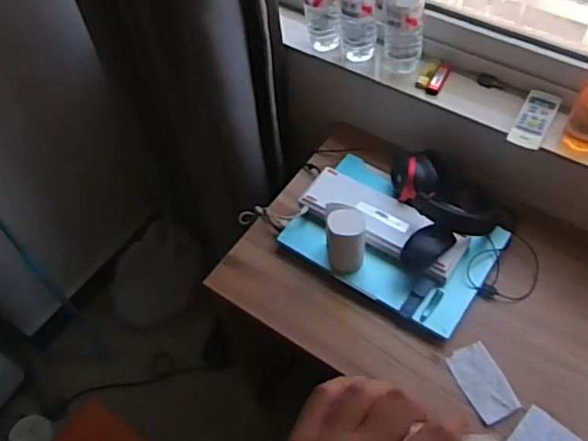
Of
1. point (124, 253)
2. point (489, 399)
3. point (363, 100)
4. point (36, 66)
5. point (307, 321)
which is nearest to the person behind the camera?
point (489, 399)

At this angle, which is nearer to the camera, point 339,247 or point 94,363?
point 339,247

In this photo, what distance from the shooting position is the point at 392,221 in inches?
41.63

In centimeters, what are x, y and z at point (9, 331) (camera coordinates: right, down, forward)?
(-85.3, 33.3, 169.8)

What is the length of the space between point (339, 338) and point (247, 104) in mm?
520

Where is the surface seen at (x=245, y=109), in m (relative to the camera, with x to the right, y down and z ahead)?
(-0.102, -0.234, 1.198)

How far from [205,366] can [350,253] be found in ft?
3.208

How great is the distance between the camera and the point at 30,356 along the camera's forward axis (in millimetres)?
1701

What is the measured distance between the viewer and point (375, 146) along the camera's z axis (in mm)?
1236

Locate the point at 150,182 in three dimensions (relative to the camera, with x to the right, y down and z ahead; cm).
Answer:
(-44.3, -11.7, 174.8)

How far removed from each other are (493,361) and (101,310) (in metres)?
1.267

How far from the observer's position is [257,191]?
1361mm

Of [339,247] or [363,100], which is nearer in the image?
[339,247]

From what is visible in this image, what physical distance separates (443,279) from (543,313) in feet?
0.616

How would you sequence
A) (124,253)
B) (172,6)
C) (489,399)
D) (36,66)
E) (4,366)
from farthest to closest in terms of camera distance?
(124,253), (4,366), (36,66), (172,6), (489,399)

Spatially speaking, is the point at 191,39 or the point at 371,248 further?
the point at 191,39

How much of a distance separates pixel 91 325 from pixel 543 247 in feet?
4.397

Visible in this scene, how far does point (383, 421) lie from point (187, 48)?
1014 millimetres

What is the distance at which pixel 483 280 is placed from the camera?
101.1cm

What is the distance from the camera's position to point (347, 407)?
1.115 ft

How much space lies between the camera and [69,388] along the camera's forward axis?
171.7 cm

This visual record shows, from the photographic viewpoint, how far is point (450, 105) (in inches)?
42.40

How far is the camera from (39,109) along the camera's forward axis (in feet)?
4.597
